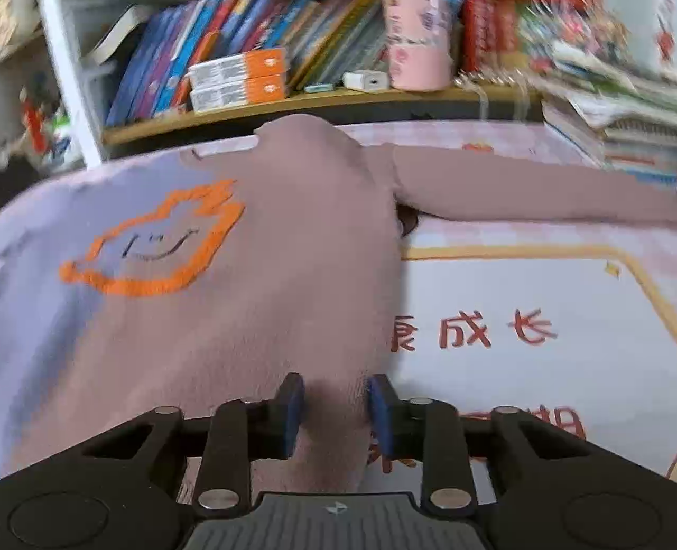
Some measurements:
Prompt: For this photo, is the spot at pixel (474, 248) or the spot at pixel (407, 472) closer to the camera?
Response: Depth-wise, of the spot at pixel (474, 248) and the spot at pixel (407, 472), the nearer is the spot at pixel (407, 472).

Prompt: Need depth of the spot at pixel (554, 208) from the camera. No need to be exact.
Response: Looking through the camera, the spot at pixel (554, 208) is about 27 cm away.

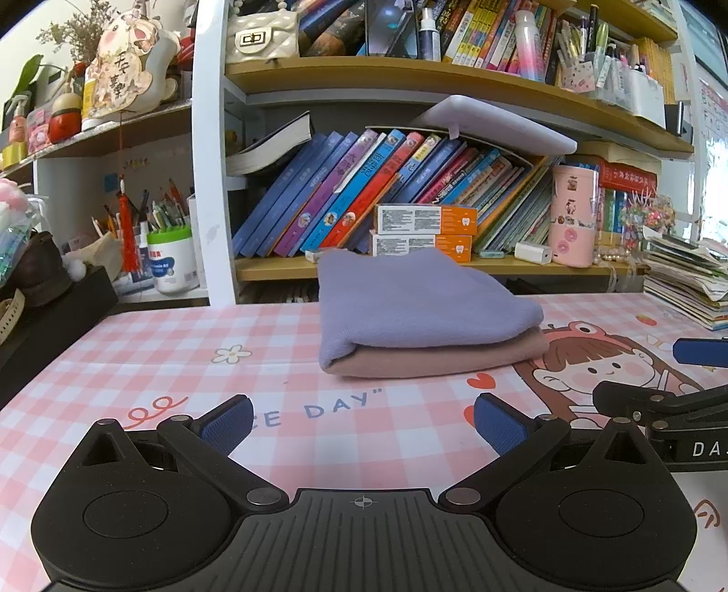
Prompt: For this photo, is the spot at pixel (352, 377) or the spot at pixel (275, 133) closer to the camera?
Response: Depth-wise, of the spot at pixel (352, 377) and the spot at pixel (275, 133), the nearer is the spot at pixel (352, 377).

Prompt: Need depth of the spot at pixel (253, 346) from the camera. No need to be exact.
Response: Looking through the camera, the spot at pixel (253, 346) is about 33 cm away.

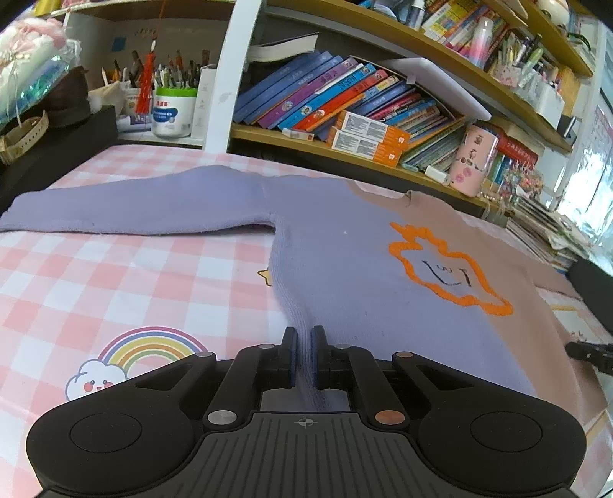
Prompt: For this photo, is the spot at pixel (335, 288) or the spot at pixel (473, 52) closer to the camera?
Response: Depth-wise, of the spot at pixel (335, 288) and the spot at pixel (473, 52), the nearer is the spot at pixel (335, 288).

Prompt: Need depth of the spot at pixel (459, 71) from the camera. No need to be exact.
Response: Looking through the camera, the spot at pixel (459, 71) is about 46 cm away.

